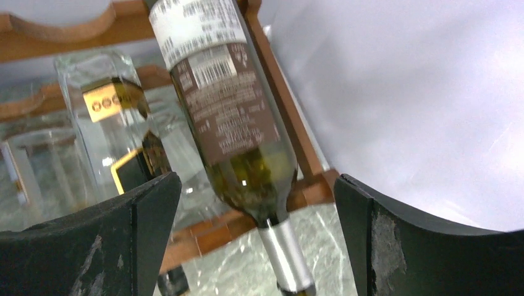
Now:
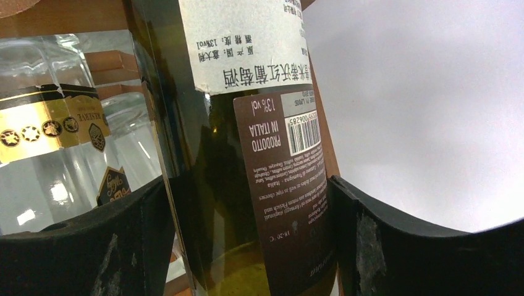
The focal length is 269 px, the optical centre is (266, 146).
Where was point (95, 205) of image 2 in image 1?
[141, 146]
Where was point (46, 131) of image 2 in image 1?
[114, 101]
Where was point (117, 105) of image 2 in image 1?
[157, 107]
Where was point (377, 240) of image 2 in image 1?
on the gripper
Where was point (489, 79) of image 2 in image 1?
[424, 39]
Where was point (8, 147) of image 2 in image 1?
[96, 112]
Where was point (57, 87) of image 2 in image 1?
[120, 78]
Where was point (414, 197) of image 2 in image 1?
[407, 159]
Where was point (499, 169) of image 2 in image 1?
[456, 109]
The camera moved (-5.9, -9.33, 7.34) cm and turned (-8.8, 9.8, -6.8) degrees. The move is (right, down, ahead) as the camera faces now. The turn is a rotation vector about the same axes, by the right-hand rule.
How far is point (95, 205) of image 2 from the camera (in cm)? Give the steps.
Same point in image 1: (141, 146)
Lens distortion: small
With the camera's turn undone = (141, 146) rotated by (8.8, -9.8, 6.8) degrees = (80, 82)
Shift in y = 82 - 205 = -123 px
Pixels from centre = 82 - 146 = -64 px
Depth = (focal length * move down - pixels from centre * move ahead) / shift = (269 * (-9.33) - (-64) * 7.34) / (-123) = (-2509.77 - (-469.76)) / (-123) = -2040.01 / (-123) = 16.6 cm
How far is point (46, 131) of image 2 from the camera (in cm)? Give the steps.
Same point in image 1: (114, 101)
Lens distortion: small
With the camera's turn undone = (114, 101) rotated by (8.8, -9.8, 6.8) degrees = (47, 24)
Shift in y = 24 - 131 = -107 px
Pixels from centre = 24 - 146 = -122 px
Depth = (focal length * move down - pixels from centre * move ahead) / shift = (269 * (-9.33) - (-122) * 7.34) / (-107) = (-2509.77 - (-895.48)) / (-107) = -1614.29 / (-107) = 15.1 cm
